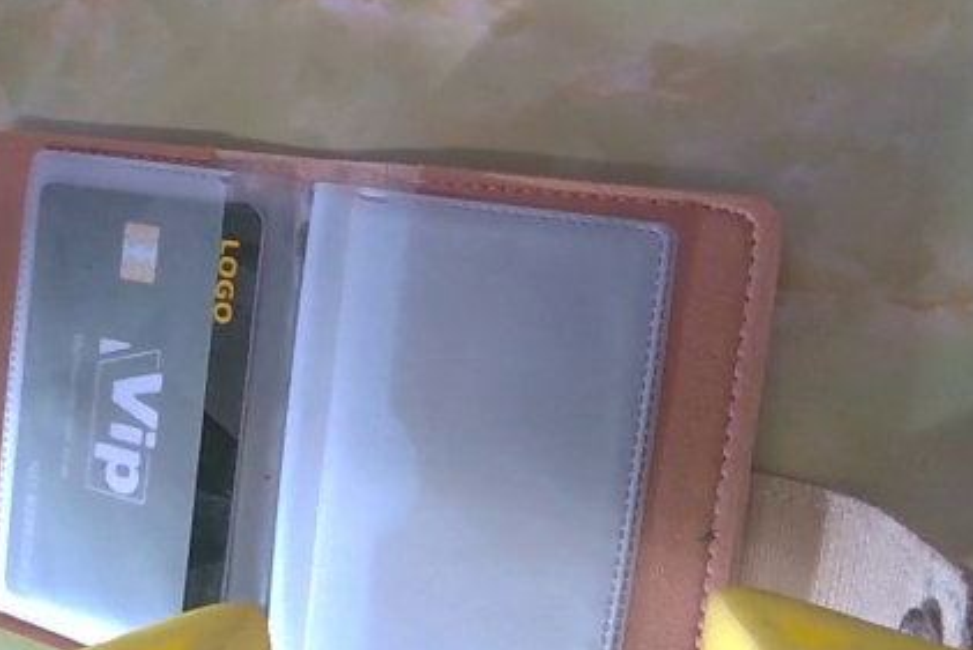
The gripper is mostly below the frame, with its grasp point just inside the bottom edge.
- the pale strap separation from fingertips: 2.6 in
